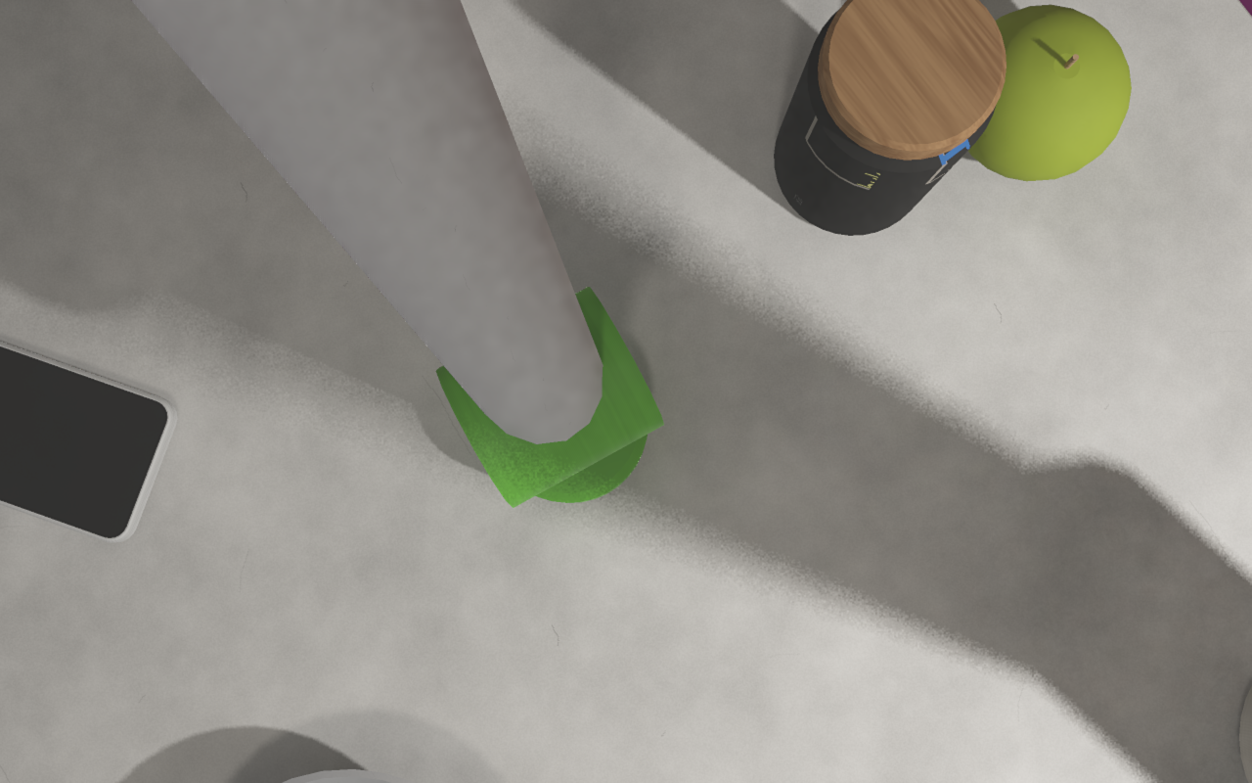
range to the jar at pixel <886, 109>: 43.9cm.
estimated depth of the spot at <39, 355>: 55.7cm.
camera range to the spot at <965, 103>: 44.0cm.
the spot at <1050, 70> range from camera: 50.5cm.
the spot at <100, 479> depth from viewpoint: 55.0cm.
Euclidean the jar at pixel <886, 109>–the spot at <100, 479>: 37.7cm.
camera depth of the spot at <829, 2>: 58.0cm.
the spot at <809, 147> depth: 48.8cm.
